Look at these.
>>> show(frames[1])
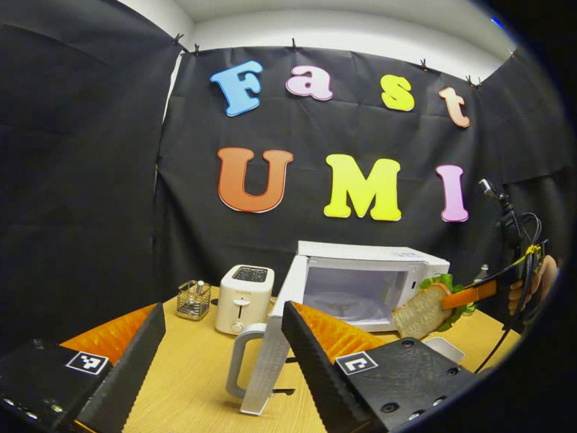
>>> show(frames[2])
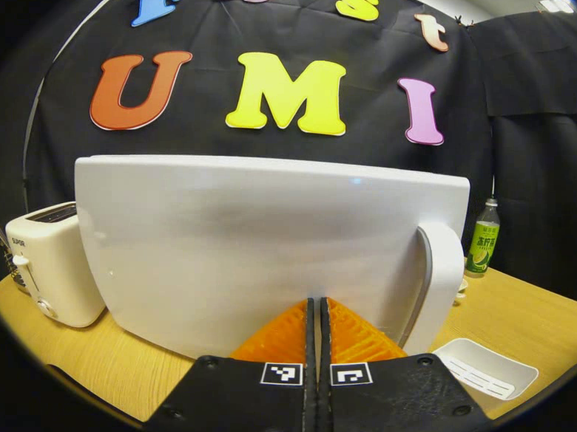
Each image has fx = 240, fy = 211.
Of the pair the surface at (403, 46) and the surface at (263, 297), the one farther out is the surface at (403, 46).
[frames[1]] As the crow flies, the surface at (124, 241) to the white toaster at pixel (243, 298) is 57 cm.
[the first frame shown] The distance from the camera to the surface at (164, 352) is 34 cm.
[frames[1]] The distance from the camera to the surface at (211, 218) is 88 cm.
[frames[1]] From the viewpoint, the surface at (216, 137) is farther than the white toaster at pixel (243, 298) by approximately 44 cm.
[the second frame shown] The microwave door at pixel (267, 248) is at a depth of 14 cm.
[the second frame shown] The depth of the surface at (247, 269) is 14 cm.
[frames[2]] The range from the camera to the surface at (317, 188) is 13 cm.
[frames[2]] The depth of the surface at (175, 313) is 16 cm.
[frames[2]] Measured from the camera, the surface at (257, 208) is 13 cm away.
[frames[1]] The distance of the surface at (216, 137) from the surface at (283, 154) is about 30 cm.
